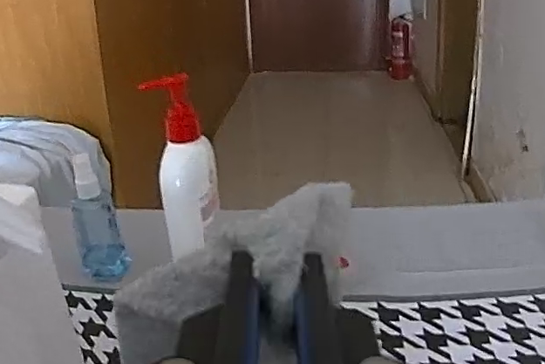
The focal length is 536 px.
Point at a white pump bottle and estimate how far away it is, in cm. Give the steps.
Pixel: (187, 182)
Edges: (159, 168), (215, 158)
Size in the image = sqrt((215 - 159)^2 + (168 - 158)^2) = 57 px
Physical size ≈ 4.8 cm
Depth = focal length * physical size / size in the image = 536 * 4.8 / 57 = 45.1 cm
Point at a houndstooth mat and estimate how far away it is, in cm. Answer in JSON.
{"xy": [475, 340], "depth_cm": 38.7}
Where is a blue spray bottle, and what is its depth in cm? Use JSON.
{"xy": [96, 230], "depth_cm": 47.8}
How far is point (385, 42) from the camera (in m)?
3.884
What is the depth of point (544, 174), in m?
1.382
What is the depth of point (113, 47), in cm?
157.7
